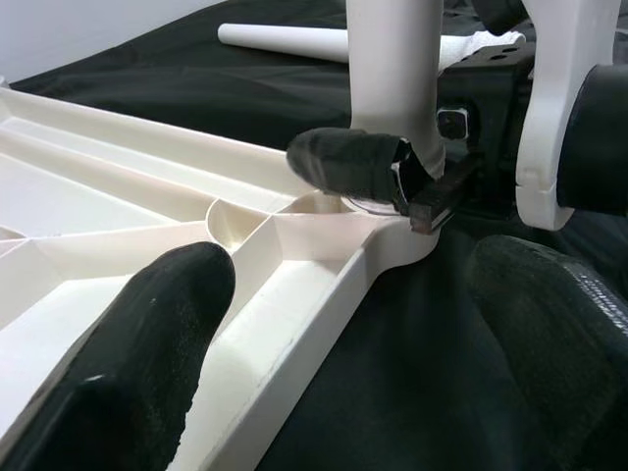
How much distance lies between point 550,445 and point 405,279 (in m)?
0.112

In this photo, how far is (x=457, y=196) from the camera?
0.138 meters

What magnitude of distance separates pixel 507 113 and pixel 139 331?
124mm

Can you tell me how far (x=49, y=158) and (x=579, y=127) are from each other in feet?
0.977

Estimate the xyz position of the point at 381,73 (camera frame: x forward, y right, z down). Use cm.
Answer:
(15.4, 2.5, -6.2)

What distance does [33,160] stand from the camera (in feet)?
0.897

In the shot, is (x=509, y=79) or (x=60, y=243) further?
(x=60, y=243)

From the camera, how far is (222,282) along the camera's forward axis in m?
0.092

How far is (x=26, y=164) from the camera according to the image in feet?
0.908

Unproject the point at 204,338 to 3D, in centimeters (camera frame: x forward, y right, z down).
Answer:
(8.4, -2.4, 2.2)

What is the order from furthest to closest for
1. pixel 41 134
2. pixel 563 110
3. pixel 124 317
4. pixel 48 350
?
pixel 41 134 > pixel 48 350 > pixel 563 110 > pixel 124 317

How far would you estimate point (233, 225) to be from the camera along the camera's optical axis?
19.3 centimetres

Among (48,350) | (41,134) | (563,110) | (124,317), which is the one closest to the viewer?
(124,317)

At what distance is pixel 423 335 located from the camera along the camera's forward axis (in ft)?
0.526

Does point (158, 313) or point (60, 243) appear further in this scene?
point (60, 243)

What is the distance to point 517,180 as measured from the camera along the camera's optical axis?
0.416 ft

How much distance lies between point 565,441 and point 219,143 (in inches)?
7.97

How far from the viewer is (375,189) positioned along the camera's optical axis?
0.458 ft

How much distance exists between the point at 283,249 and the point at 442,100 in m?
0.092

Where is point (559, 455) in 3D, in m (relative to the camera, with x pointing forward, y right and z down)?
(0.069, 0.042, 0.038)

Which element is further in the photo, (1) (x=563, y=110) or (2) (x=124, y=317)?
(1) (x=563, y=110)

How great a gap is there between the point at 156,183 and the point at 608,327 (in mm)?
214

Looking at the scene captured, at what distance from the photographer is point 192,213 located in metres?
0.214
